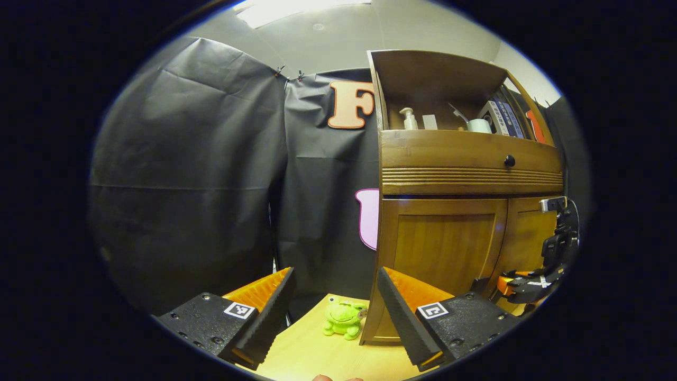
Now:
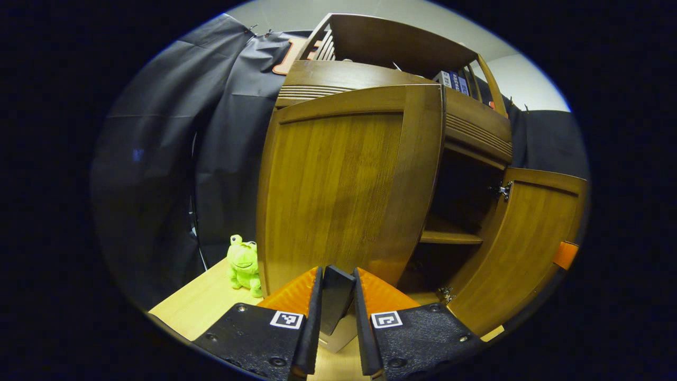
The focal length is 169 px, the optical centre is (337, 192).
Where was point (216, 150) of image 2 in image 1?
[296, 218]
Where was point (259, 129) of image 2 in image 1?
[336, 193]
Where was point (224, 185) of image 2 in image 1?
[310, 250]
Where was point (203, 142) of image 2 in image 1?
[280, 211]
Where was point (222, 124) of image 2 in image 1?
[296, 191]
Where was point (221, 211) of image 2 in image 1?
[308, 273]
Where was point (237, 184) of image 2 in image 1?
[323, 248]
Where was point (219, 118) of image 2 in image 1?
[290, 185]
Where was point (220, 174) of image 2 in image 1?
[305, 241]
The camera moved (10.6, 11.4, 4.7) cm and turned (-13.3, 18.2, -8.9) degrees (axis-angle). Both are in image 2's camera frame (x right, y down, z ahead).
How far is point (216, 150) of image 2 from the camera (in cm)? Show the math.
Match in image 1: (296, 218)
Lens distortion: too large to triangulate
Estimated depth ≈ 49.4 cm
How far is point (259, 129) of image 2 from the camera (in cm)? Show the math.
Match in image 1: (336, 193)
Lens distortion: too large to triangulate
Estimated depth ≈ 56.1 cm
